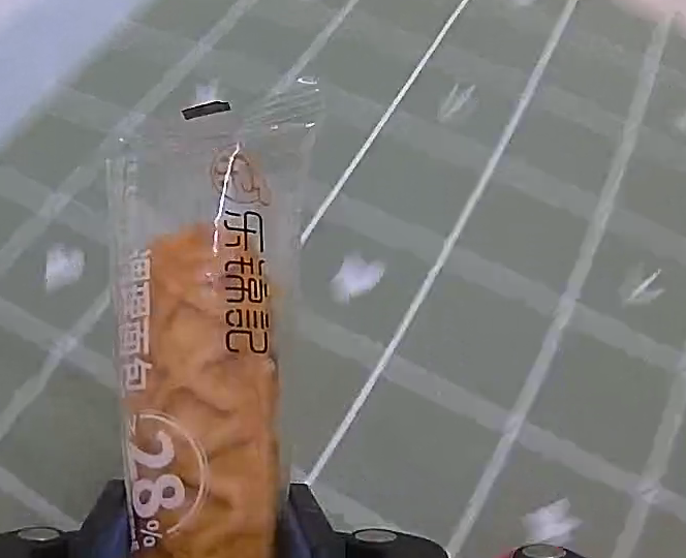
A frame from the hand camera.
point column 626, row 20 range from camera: 362 mm
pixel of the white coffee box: not in frame
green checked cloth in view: yes
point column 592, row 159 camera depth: 307 mm
